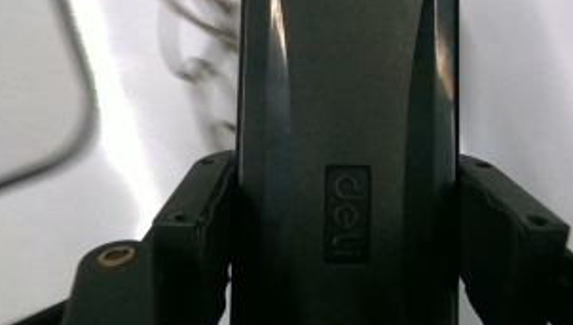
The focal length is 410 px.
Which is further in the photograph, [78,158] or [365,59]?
[78,158]

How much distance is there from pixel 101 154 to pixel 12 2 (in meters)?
0.05

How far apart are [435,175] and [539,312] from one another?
2.8cm

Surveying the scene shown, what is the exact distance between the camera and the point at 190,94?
0.386 ft

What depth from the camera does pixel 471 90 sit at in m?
0.12

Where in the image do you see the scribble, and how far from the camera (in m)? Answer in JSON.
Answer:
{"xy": [190, 27], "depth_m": 0.118}

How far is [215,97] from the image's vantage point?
0.12 m

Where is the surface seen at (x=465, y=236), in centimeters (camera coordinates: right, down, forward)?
(3.3, 1.4, 7.6)

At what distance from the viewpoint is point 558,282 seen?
0.06 m

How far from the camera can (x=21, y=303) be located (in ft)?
0.38

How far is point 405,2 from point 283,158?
39 millimetres

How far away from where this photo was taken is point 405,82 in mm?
79

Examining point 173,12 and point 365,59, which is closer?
point 365,59

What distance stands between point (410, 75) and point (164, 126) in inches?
2.77

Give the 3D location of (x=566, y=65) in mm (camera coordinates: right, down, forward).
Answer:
(83, -29, 119)

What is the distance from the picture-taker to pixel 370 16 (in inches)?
3.12

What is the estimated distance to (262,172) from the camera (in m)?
0.08
